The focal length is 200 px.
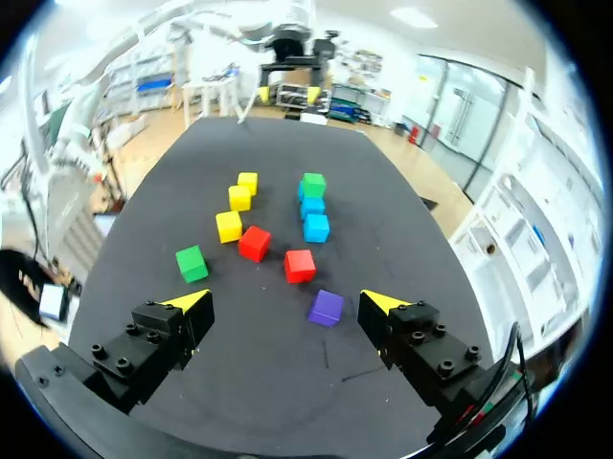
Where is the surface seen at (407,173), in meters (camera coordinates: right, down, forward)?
(1.605, -0.699, 2.476)

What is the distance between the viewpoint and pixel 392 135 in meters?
3.815

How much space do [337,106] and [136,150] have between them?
375.4 cm

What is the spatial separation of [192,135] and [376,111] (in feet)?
16.053

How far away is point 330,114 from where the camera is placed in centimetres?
366.9

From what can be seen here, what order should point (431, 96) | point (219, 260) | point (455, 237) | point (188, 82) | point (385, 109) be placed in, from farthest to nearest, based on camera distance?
point (385, 109) > point (188, 82) > point (431, 96) > point (455, 237) > point (219, 260)

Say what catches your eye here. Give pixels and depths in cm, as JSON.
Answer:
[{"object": "purple cube", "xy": [325, 306], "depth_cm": 20.1}]

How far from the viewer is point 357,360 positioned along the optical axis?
7.27 inches

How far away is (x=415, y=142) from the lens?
3.748 metres

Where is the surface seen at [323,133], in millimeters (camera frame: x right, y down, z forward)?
(105, -319, 666)

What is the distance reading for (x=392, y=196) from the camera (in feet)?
1.445

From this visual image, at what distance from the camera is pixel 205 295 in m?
0.096

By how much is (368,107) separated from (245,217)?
495.2 cm

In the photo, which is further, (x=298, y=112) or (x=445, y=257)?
(x=298, y=112)

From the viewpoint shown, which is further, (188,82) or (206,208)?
(188,82)

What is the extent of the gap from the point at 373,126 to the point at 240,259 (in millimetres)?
4687

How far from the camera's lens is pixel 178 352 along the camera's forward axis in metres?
0.061

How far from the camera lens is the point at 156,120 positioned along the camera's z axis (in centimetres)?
271.2
